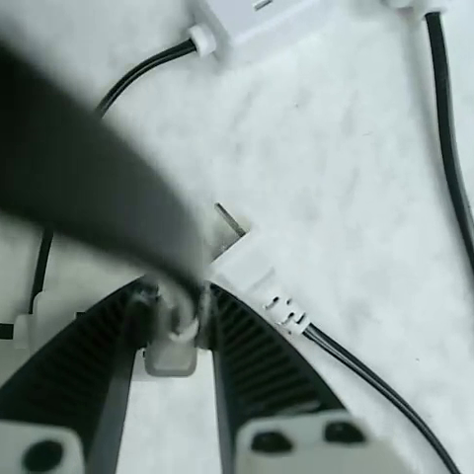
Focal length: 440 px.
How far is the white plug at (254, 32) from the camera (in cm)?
17.1
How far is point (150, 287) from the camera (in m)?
0.127
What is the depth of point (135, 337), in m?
0.117
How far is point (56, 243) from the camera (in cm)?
16.3
